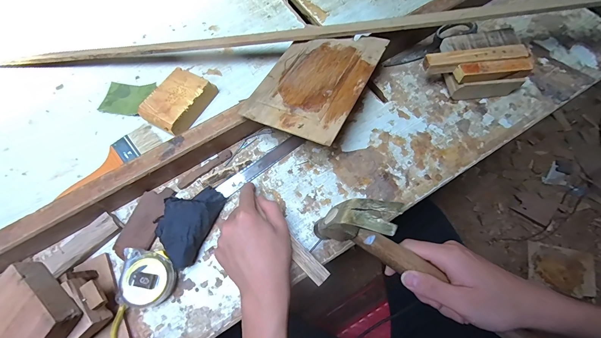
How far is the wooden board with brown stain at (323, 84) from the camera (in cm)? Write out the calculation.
Opposite edges: (370, 36), (310, 140)
True size: about 18.2 cm
Size in pixels = sqrt((370 - 310)^2 + (140 - 36)^2) = 120 px
Focal length: about 290 px
Distance from the camera = focal length * true size / size in pixels = 290 * 18.2 / 120 = 44.0 cm
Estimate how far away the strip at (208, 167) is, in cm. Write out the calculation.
Opposite edges: (177, 186), (231, 151)
True size: about 10.0 cm
Size in pixels = sqrt((231 - 177)^2 + (186 - 151)^2) = 64 px
Distance from the camera = focal length * true size / size in pixels = 290 * 10.0 / 64 = 45.3 cm
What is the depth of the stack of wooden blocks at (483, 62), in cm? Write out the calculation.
Opposite edges: (425, 70), (530, 53)
True size: about 17.2 cm
Size in pixels = sqrt((530 - 425)^2 + (70 - 53)^2) = 106 px
Distance from the camera = focal length * true size / size in pixels = 290 * 17.2 / 106 = 47.1 cm
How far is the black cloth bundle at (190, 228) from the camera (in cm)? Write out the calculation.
Opposite edges: (215, 189), (174, 267)
True size: about 12.4 cm
Size in pixels = sqrt((215 - 174)^2 + (267 - 189)^2) = 88 px
Distance from the camera = focal length * true size / size in pixels = 290 * 12.4 / 88 = 40.9 cm
